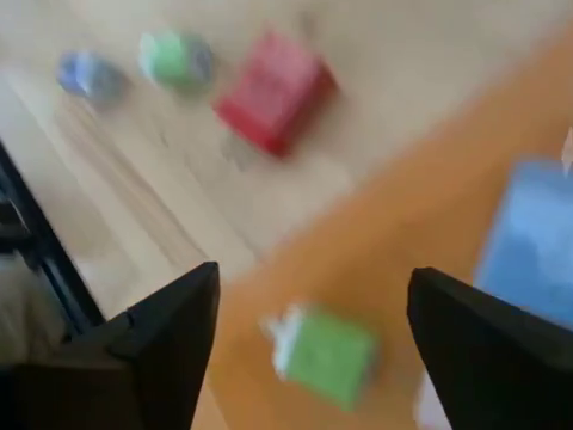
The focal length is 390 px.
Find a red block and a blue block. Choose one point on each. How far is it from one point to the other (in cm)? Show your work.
Red block: at (285, 83), depth: about 20.2 cm
Blue block: at (570, 234), depth: about 13.5 cm
Gap across the image: about 12.4 cm
Depth gap = 20.2 - 13.5 = 6.7 cm
Total distance = sqrt(gap across the image^2 + depth gap^2) = sqrt(12.4^2 + 6.7^2) = 14.1 cm
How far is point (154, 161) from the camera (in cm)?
27.3
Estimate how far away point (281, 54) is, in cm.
20.7
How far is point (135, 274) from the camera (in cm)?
26.8
